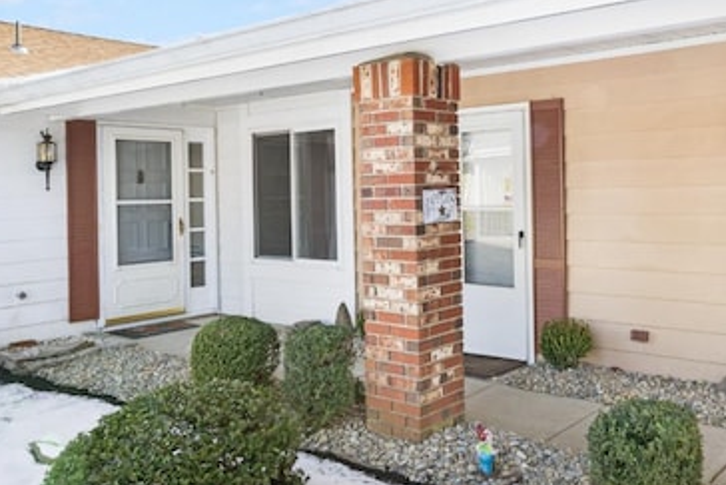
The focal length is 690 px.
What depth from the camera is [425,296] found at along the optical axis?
370cm

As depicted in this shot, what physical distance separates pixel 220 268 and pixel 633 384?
4.82 m

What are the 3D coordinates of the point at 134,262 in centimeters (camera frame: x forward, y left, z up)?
(762, 233, -19)

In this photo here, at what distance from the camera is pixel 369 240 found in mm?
3856

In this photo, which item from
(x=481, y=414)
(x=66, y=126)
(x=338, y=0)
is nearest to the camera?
(x=338, y=0)

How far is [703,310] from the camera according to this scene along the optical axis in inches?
176

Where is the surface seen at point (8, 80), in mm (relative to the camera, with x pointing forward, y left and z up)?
(6267, 2980, 1392)

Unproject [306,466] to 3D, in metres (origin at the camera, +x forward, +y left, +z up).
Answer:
(3.61, 0.27, -1.10)

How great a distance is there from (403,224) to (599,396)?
1.91 metres

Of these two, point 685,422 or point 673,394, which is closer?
point 685,422

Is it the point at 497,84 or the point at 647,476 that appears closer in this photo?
the point at 647,476

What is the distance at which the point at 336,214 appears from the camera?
6.72 metres

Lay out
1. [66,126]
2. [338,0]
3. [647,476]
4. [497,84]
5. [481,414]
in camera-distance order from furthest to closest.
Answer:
[66,126], [497,84], [481,414], [338,0], [647,476]

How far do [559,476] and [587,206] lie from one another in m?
2.37

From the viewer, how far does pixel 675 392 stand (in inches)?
174

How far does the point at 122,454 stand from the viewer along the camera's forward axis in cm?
277

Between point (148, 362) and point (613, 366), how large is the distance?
3.68 meters

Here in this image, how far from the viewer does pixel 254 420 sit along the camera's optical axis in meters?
3.00

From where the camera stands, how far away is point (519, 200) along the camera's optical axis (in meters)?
5.35

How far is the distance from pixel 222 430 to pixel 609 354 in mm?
3151

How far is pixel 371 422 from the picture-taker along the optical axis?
3.93 m

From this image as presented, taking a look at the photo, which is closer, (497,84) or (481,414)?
(481,414)

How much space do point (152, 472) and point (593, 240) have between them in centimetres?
346
